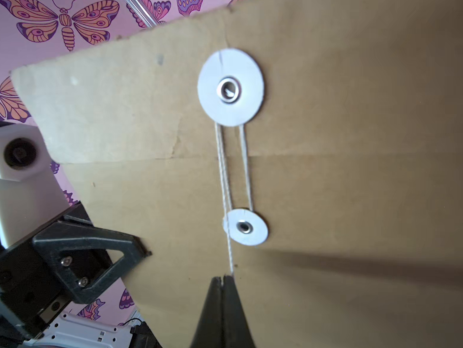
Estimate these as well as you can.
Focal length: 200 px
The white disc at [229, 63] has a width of 2.4 cm.
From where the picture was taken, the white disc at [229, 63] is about 6.8 cm away.
